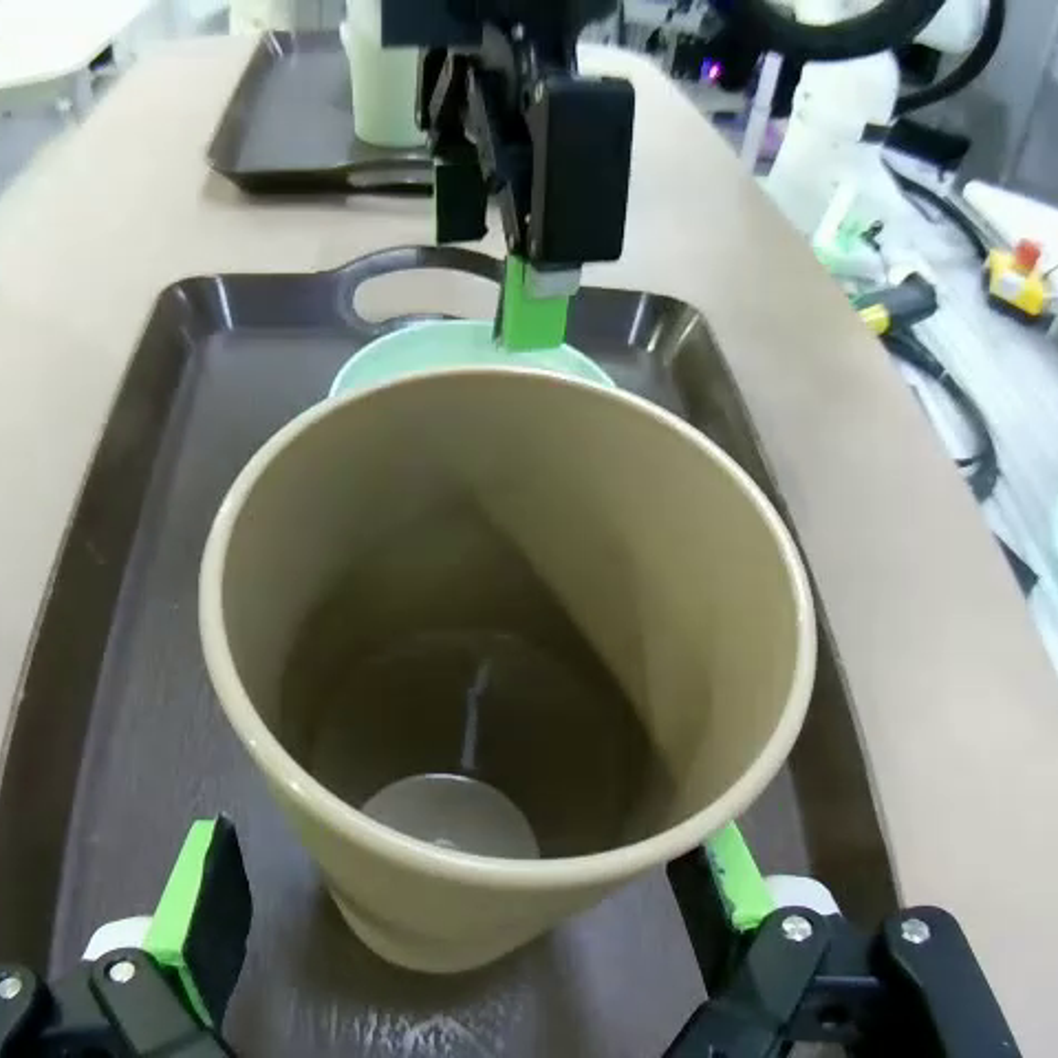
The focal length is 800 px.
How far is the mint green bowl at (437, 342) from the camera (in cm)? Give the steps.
Physical size ≈ 9.3 cm
Opposite edges: (348, 359), (579, 352)
Size in the image = √((579 − 348)² + (359 − 352)²) = 231 px
Distance from the camera = focal length × physical size / size in the image = 800 × 9.3 / 231 = 32.2 cm
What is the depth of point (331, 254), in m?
0.462
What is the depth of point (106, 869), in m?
0.228
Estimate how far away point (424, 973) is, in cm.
21.5
